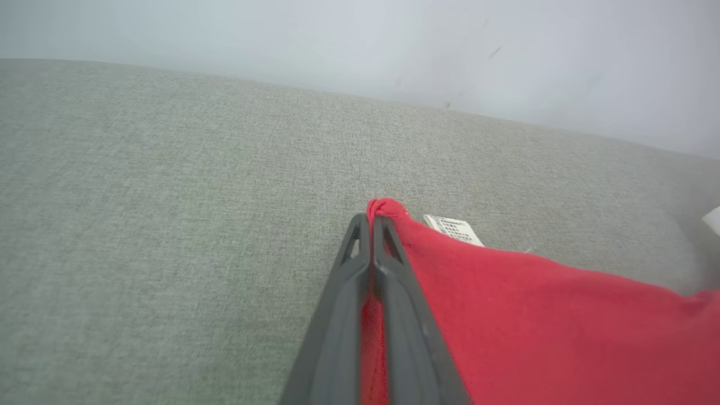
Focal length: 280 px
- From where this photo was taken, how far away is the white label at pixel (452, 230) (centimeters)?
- ~15.8cm
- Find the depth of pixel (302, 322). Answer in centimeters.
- ~11.3cm
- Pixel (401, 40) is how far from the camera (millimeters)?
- ~345mm
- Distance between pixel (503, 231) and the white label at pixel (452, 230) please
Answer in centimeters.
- ~3.7cm
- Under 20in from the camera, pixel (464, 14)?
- Yes
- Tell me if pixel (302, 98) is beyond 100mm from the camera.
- Yes
